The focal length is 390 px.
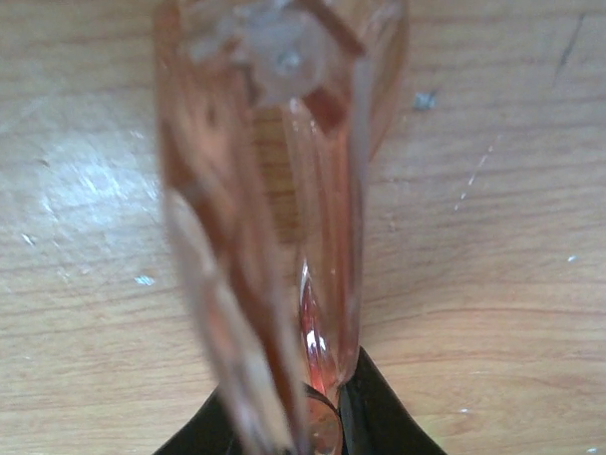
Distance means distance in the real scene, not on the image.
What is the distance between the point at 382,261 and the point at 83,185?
55mm

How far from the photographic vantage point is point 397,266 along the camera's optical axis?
7.9cm

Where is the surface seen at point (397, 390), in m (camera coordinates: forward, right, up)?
(0.115, 0.028, -0.048)

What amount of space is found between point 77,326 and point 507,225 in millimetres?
92

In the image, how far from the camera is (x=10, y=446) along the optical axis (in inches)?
4.86

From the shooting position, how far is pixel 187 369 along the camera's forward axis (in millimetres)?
99

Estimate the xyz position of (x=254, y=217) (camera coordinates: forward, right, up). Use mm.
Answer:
(68, -8, 2)

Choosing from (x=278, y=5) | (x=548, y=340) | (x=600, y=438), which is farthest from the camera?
(x=600, y=438)

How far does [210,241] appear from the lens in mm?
71

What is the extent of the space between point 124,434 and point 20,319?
0.204ft

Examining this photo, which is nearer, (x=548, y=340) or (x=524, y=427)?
(x=548, y=340)

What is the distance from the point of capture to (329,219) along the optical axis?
0.069 m

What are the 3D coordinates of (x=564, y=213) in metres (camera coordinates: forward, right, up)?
(0.073, 0.049, 0.003)

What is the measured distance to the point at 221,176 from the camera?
62 mm

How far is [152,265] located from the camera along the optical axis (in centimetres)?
7.4

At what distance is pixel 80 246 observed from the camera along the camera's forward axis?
0.069m

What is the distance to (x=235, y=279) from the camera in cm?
7.7

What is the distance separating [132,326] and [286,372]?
0.036 metres

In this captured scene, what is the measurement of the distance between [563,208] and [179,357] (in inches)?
3.52

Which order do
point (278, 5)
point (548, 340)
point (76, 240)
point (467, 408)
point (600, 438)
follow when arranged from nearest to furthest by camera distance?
point (278, 5), point (76, 240), point (548, 340), point (467, 408), point (600, 438)

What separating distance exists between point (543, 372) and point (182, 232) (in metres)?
0.110

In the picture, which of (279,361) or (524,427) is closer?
(279,361)
